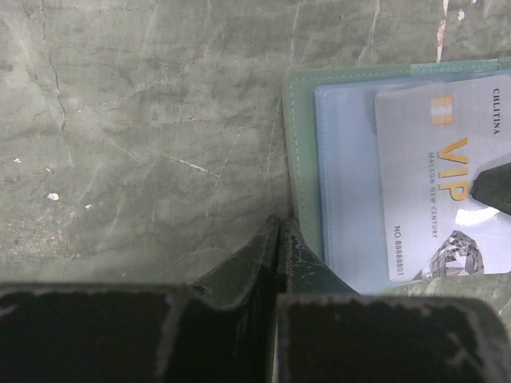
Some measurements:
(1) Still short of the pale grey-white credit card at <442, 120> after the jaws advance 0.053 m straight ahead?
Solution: no
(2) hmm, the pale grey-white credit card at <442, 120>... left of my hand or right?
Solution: right
